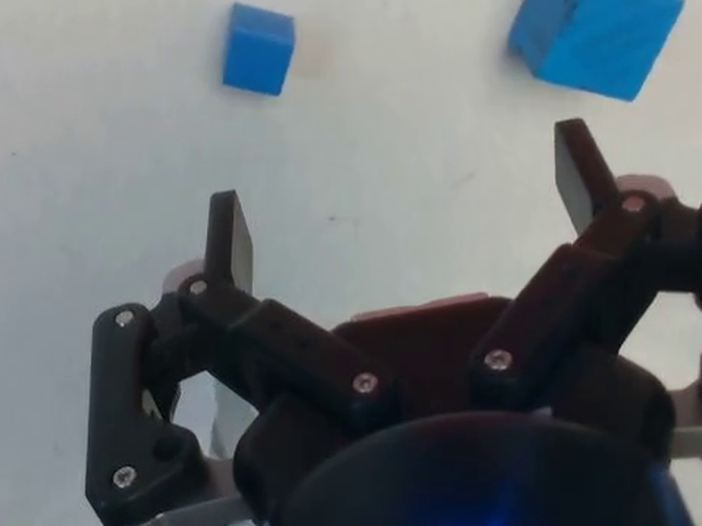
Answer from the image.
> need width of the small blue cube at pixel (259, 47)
around 1.2 inches
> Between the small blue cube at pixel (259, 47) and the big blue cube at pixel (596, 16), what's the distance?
around 5.8 inches
